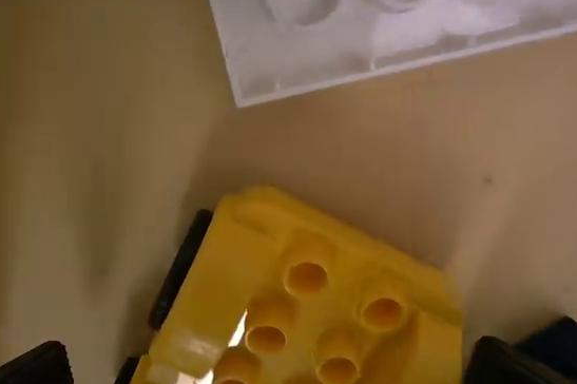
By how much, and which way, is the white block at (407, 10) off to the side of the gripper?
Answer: Right 2.3 centimeters.
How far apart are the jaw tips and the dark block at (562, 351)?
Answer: 7.3 centimeters.
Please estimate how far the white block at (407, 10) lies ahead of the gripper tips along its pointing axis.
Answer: 0.6 centimeters.
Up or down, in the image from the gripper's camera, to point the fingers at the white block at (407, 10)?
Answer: Up.
